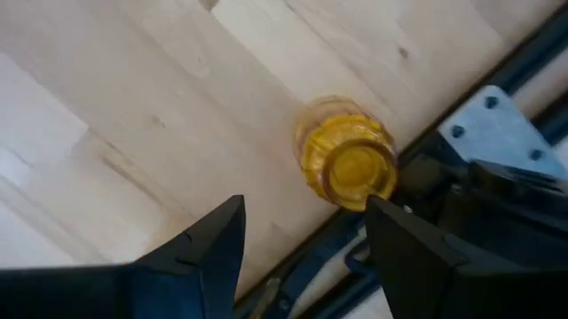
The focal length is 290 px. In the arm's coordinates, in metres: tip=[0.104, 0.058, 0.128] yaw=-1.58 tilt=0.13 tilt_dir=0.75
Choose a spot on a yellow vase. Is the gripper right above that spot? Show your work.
Yellow vase: at (348, 161)
Where the gripper would land: (313, 139)
Gap right in the image ≈ 0.018 m
Gap up in the image ≈ 0.008 m, after correcting for the viewing angle (in raw pixels, the point is below the landing spot)
Image right, in the arm's axes = (cos(yaw), sin(yaw)) = (cos(-1.58), sin(-1.58)) = (-0.009, -1.000)
Image up, in the arm's axes = (-sin(yaw), cos(yaw)) = (1.000, -0.009)
Move = gap right · image right + gap up · image up = 0.018 · (-0.009, -1.000) + 0.008 · (1.000, -0.009) = (0.008, -0.018) m
Goal = tip + move = (0.104, 0.058) + (0.008, -0.018) = (0.112, 0.040) m
Length of the move = √(0.008² + (-0.018)²) = 0.01970 m
Lined up (within 0.02 m)? 0.01970 < 0.02, so yes
